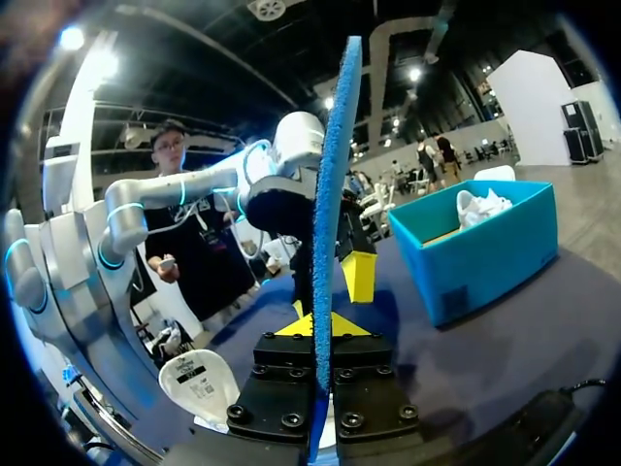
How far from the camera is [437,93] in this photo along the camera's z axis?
4967 millimetres

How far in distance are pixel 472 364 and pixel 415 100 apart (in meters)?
8.095

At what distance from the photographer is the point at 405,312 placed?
1.129 feet

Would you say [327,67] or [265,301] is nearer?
[265,301]

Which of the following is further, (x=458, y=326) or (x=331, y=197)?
(x=458, y=326)

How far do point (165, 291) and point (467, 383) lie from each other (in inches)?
138.84

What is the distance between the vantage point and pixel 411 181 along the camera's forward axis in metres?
5.967

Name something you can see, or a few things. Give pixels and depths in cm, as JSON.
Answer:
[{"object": "teal shoebox", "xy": [485, 248], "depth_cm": 21.8}, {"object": "black insole", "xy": [330, 215], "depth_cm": 6.5}]

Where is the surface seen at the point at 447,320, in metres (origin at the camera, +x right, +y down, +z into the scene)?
(0.191, 0.127, 0.256)

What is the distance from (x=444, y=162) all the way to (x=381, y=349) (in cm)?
513.4

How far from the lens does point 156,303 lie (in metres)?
2.131

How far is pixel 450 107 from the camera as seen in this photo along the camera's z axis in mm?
4884

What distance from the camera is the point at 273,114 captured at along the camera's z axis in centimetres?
551.9

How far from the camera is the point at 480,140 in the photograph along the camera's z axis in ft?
14.780

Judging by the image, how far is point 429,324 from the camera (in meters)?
0.280

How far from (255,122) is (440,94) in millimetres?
6404

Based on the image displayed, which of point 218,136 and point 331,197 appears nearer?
point 331,197

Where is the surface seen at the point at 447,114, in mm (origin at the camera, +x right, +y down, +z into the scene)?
(4226, -4261, 5077)
